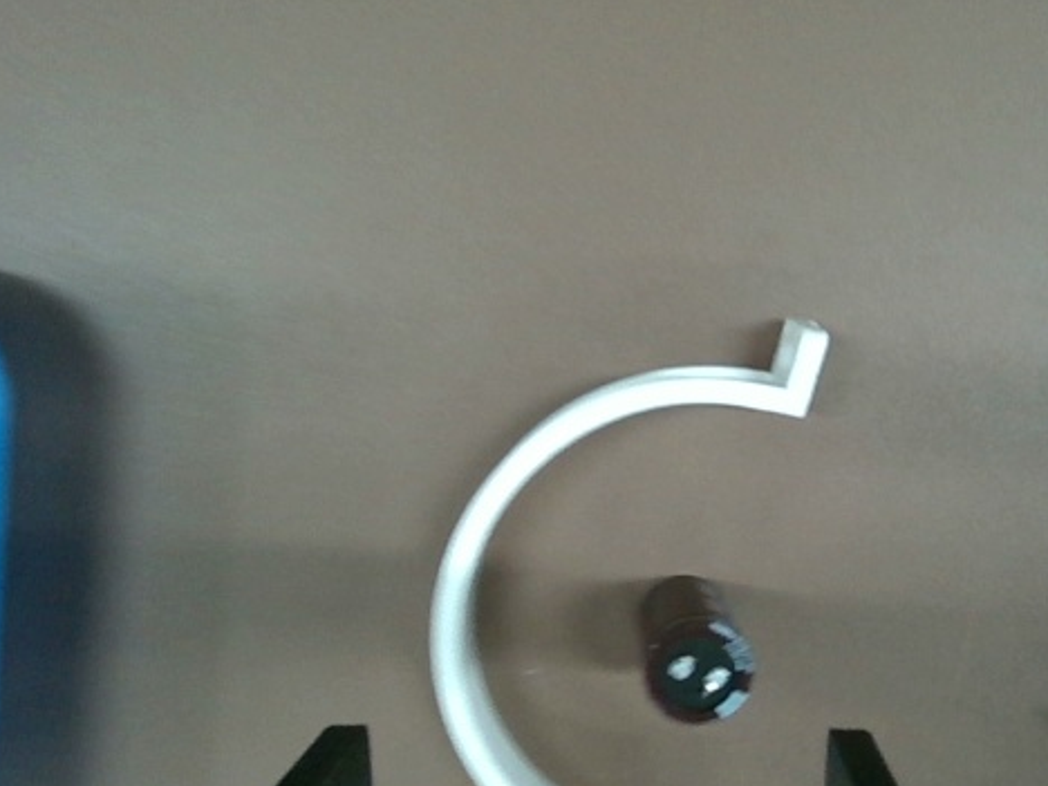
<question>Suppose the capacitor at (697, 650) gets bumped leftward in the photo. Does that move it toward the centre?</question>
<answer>Yes</answer>
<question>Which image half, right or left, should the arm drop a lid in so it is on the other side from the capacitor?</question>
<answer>Left</answer>
